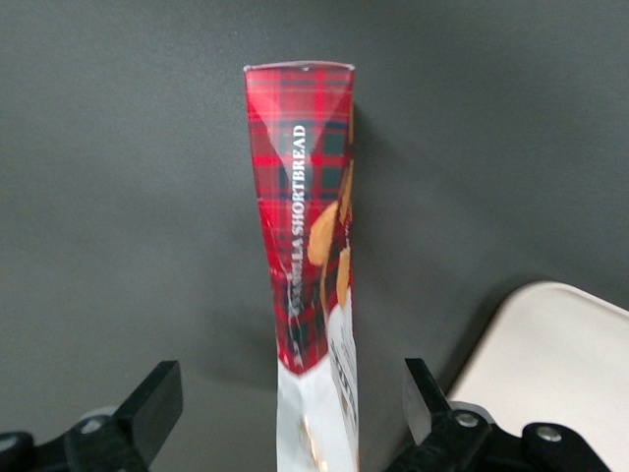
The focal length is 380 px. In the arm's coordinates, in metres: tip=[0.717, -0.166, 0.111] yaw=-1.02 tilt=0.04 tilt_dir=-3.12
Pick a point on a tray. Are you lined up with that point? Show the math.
Tray: at (550, 344)
Going straight down, the gripper lands at: (289, 363)
Gap right in the image: about 0.175 m
Gap up in the image: about -0.044 m, ignoring height (the point only appears above the landing spot because of the viewpoint)
Image right, in the arm's axes = (cos(yaw), sin(yaw)) = (cos(-1.02), sin(-1.02)) = (0.523, -0.852)
Image up, in the arm's axes = (-sin(yaw), cos(yaw)) = (0.852, 0.523)
Move = gap right * image right + gap up * image up = 0.175 * (0.523, -0.852) + (-0.044) * (0.852, 0.523) = (0.054, -0.172) m
Target = tip + move = (0.717, -0.166) + (0.054, -0.172) = (0.771, -0.338) m
Length of the move = sqrt(0.054^2 + (-0.172)^2) = 0.180 m
Lined up (within 0.02 m)? 0.180 >= 0.02, so no
